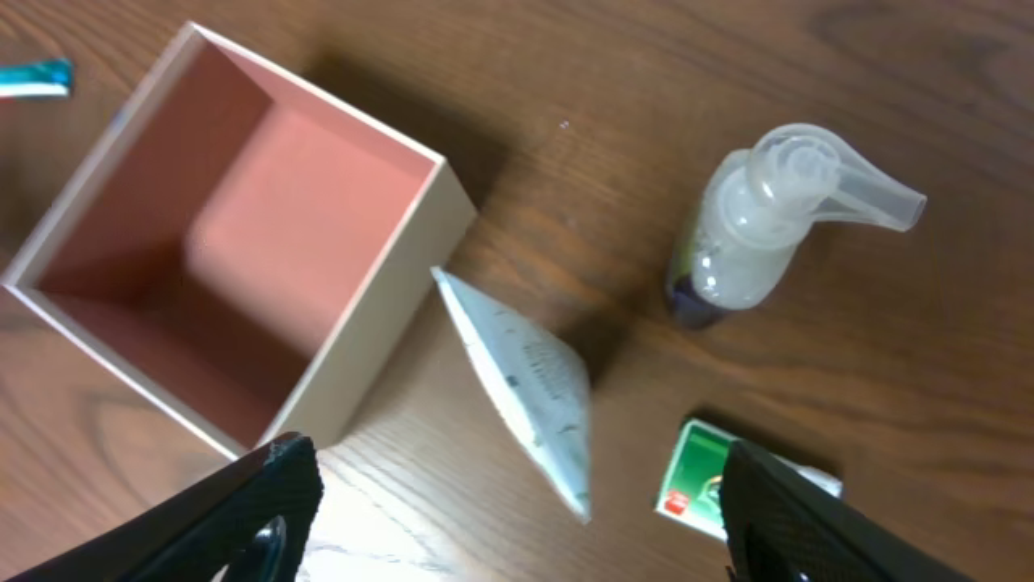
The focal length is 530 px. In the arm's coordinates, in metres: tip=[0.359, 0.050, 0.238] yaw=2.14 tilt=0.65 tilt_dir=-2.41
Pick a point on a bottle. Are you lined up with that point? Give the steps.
Bottle: at (795, 183)
Going straight down, the gripper lands at: (530, 458)
Error right in the picture ≈ 0.088 m
Error up in the picture ≈ 0.089 m
Picture right, in the arm's axes = (cos(yaw), sin(yaw)) = (cos(2.14), sin(2.14)) = (-0.539, 0.842)
Picture up, in the arm's axes = (-sin(yaw), cos(yaw)) = (-0.842, -0.539)
Move = error right × picture right + error up × picture up = 0.088 × (-0.539, 0.842) + 0.089 × (-0.842, -0.539) = (-0.122, 0.026) m
Target = tip + move = (0.359, 0.050) + (-0.122, 0.026) = (0.237, 0.076) m
Distance to move = √((-0.122)² + 0.026²) = 0.125 m
Lined up (within 0.02 m)? 0.125 ≥ 0.02, so no
